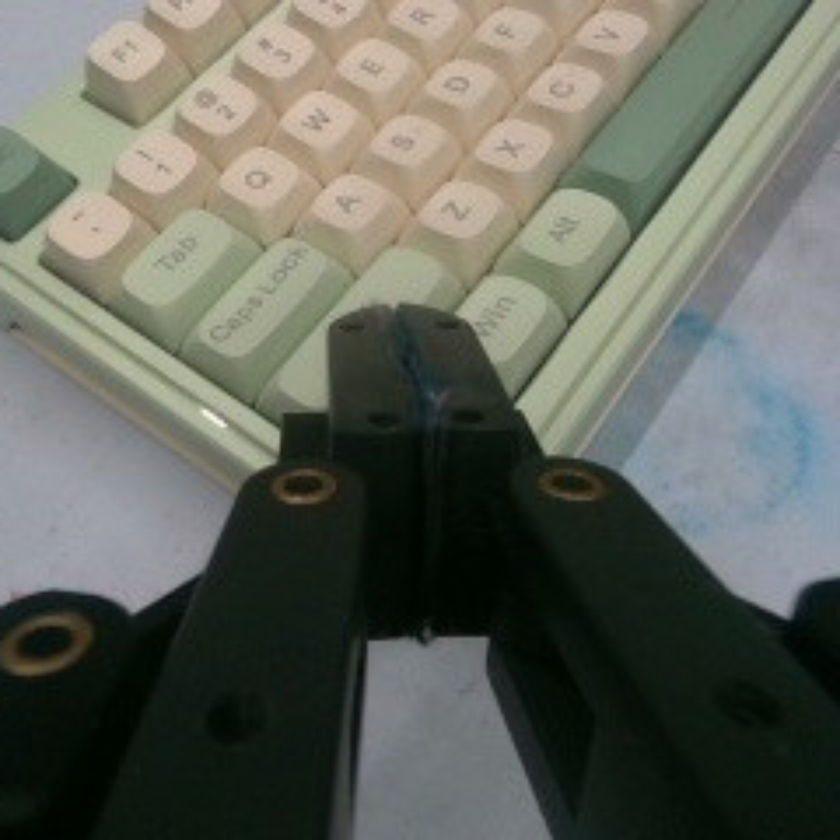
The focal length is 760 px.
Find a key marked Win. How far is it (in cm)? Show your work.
Pixel: (505, 316)
Endpoints: (476, 290), (540, 354)
Apparent span = √((540 − 476)² + (354 − 290)²) = 91 px
True span ≈ 1.6 cm
Depth = focal length × true span ÷ apparent span = 760 × 1.6 ÷ 91 = 13.4 cm
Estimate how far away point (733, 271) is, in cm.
16.3
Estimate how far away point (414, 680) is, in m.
0.133
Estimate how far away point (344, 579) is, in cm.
6.5
